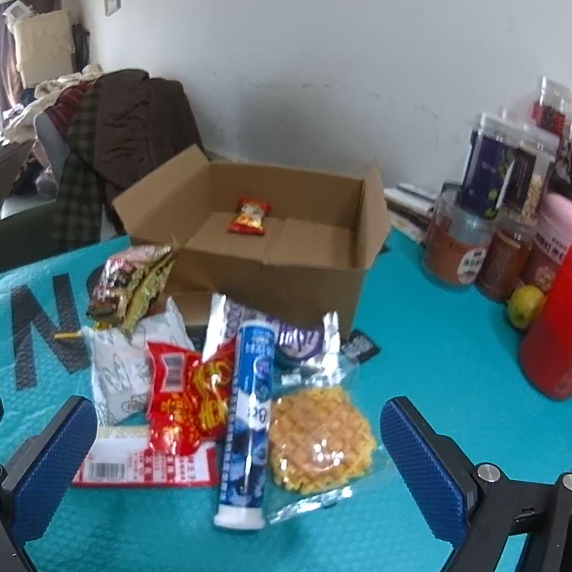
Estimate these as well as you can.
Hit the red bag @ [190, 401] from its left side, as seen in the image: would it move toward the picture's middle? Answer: yes
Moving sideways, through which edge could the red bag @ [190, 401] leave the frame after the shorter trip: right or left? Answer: left
